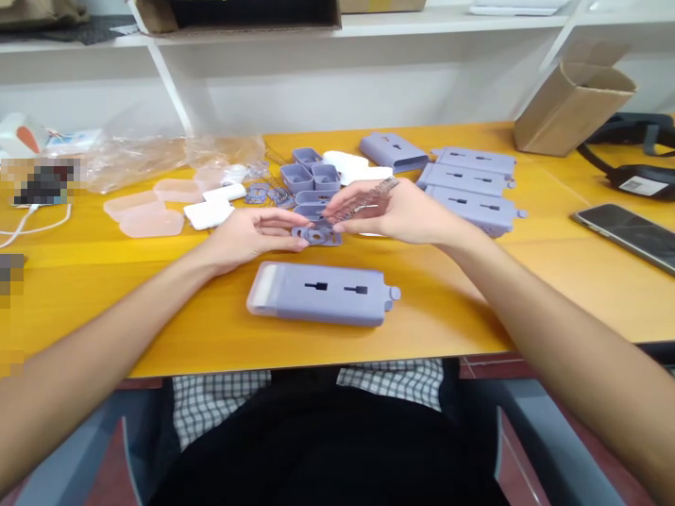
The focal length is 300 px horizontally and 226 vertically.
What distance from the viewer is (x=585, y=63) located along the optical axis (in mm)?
535

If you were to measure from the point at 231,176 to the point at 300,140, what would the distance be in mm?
183

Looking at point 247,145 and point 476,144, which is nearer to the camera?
point 247,145

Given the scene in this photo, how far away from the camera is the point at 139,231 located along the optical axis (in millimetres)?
392

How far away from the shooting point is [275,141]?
551 mm

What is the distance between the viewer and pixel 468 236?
0.30 metres

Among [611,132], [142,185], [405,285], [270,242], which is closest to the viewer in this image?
[270,242]

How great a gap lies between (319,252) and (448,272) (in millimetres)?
161

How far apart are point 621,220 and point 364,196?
1.275 ft

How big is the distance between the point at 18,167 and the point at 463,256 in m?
0.78

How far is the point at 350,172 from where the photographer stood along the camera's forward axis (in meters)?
0.48

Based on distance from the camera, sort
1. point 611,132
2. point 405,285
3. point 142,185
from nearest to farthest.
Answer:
point 405,285 → point 142,185 → point 611,132

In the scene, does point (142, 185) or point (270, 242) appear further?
point (142, 185)

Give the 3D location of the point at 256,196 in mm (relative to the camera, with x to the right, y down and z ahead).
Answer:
(-128, -119, 459)

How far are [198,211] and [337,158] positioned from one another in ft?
0.85

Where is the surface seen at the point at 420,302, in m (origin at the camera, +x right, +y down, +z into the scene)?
(0.090, 0.071, 0.356)

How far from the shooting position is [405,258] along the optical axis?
402mm

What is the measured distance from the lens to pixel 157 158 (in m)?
0.49

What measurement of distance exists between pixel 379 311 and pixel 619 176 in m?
0.51

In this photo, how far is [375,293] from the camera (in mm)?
313

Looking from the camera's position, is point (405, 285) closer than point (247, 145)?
Yes

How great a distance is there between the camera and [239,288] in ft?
1.13

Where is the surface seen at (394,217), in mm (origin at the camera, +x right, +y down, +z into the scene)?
(54, -47, 297)
